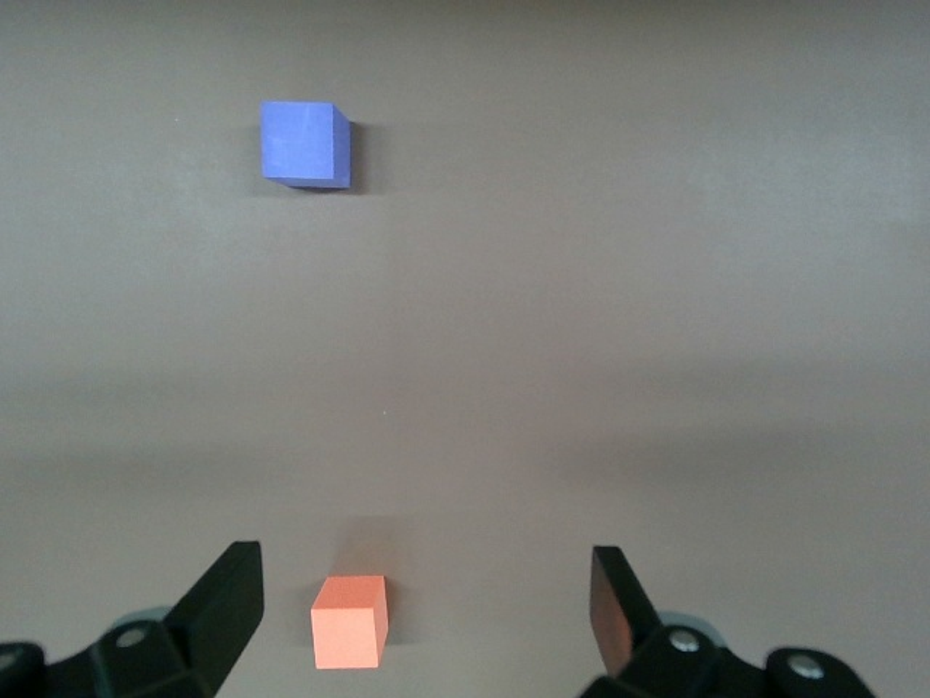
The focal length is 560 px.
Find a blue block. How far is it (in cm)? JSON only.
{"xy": [305, 134], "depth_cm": 45.2}
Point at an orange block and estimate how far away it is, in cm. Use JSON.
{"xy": [350, 607], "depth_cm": 54.2}
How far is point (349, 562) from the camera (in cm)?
58.3
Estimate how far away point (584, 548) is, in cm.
57.7
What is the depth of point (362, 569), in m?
0.584
